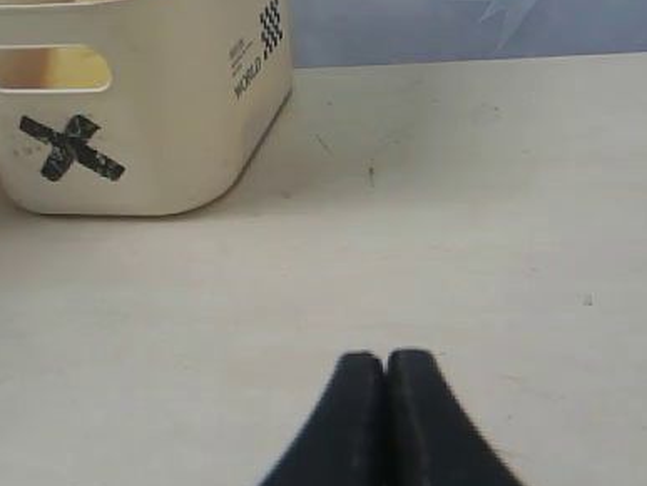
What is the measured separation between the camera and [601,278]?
426 mm

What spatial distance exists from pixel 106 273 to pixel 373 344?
0.570 feet

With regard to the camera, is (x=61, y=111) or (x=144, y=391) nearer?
(x=144, y=391)

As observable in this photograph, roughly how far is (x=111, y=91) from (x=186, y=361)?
0.160 metres

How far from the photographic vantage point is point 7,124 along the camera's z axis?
0.500m

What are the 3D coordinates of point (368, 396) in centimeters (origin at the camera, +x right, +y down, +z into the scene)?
(0.6, 1.9, 10.1)

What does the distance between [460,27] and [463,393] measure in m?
0.514

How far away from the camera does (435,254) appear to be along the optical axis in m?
0.462

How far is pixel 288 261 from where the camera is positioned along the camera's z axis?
476 mm

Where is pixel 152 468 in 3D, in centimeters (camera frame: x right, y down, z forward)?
(-7.2, 9.5, 36.6)

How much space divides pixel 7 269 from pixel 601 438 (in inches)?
13.75

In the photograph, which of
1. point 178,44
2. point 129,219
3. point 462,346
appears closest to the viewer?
point 462,346

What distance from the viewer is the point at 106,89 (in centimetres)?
46.8

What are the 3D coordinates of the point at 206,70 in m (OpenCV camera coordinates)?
(-0.069, -0.102, 0.487)

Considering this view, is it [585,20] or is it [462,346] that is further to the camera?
[585,20]

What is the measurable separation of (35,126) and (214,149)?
103mm

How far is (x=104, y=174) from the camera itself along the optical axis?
20.04 inches

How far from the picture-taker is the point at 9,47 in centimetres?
46.1

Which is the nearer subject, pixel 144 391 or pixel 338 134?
pixel 144 391

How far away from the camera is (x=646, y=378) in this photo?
366 millimetres

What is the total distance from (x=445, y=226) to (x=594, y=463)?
0.601ft

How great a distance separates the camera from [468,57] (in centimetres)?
81.6

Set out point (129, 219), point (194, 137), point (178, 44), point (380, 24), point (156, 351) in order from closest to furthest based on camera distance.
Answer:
point (156, 351) < point (178, 44) < point (194, 137) < point (129, 219) < point (380, 24)
